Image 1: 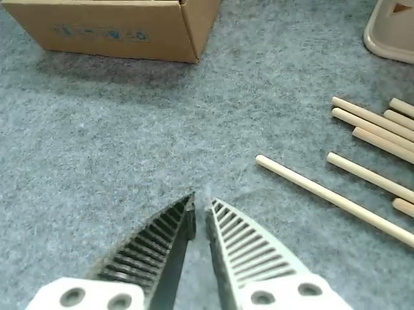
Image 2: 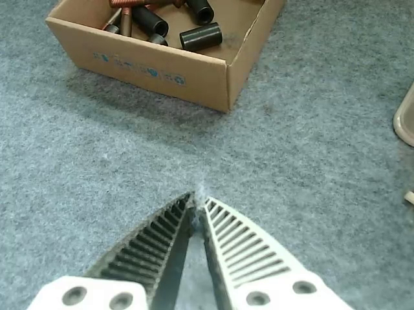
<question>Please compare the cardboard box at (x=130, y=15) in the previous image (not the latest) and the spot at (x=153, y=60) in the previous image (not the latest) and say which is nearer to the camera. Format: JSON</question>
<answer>{"estimate": "cardboard box at (x=130, y=15) in the previous image (not the latest)"}</answer>
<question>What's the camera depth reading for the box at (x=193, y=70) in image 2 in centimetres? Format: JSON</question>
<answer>{"estimate_cm": 20.3}</answer>
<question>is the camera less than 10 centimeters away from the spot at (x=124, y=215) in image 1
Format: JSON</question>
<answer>{"estimate": false}</answer>
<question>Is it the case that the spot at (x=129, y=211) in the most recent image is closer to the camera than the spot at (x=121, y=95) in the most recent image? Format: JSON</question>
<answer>{"estimate": true}</answer>
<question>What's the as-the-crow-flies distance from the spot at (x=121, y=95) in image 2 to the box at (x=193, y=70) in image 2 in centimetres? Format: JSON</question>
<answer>{"estimate_cm": 7.7}</answer>
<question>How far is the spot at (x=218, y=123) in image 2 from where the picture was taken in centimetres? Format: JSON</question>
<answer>{"estimate_cm": 22.7}</answer>
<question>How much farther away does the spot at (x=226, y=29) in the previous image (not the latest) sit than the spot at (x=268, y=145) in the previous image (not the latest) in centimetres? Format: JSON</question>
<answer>{"estimate_cm": 4.8}</answer>
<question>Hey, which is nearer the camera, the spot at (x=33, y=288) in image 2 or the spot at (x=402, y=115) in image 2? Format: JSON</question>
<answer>{"estimate": "spot at (x=33, y=288) in image 2"}</answer>
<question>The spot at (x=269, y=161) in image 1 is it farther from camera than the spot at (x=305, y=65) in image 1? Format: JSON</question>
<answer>{"estimate": false}</answer>
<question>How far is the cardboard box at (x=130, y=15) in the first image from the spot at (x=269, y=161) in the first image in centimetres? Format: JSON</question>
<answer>{"estimate_cm": 12.8}</answer>
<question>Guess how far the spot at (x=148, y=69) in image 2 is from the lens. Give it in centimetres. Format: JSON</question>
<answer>{"estimate_cm": 22.4}</answer>
